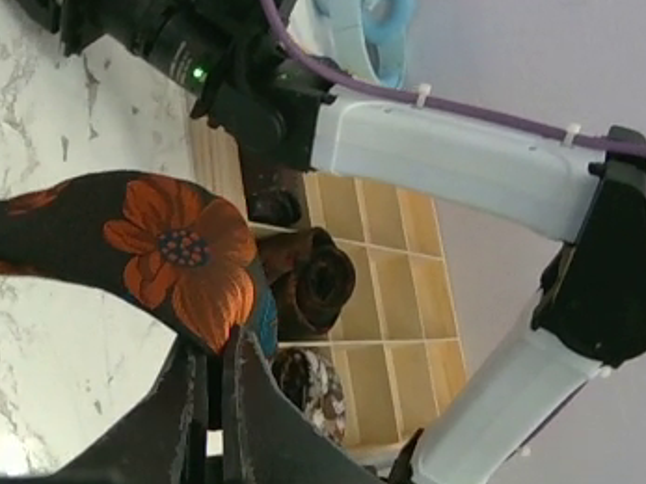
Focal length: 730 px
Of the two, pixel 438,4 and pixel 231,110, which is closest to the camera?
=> Pixel 231,110.
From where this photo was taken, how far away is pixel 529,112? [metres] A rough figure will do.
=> 0.99 m.
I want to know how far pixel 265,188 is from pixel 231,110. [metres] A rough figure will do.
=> 0.17 m.
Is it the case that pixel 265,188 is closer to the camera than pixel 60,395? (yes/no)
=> No.
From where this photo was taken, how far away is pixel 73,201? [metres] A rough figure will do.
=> 0.15 m.
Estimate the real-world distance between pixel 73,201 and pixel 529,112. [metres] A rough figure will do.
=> 0.91 m.
